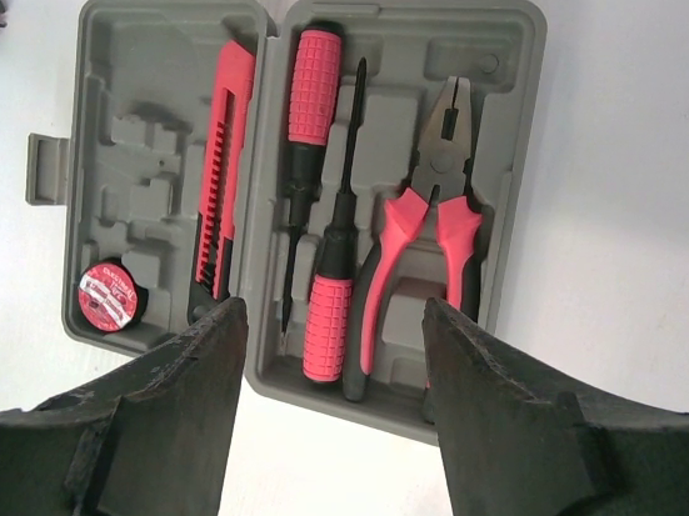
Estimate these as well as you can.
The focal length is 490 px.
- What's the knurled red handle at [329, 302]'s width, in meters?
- about 0.020 m
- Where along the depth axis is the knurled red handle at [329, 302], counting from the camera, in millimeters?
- about 241 mm
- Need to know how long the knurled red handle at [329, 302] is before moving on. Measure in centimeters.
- about 5.3 cm
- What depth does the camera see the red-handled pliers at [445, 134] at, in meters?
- about 0.219 m
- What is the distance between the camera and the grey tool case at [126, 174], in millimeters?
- about 292 mm
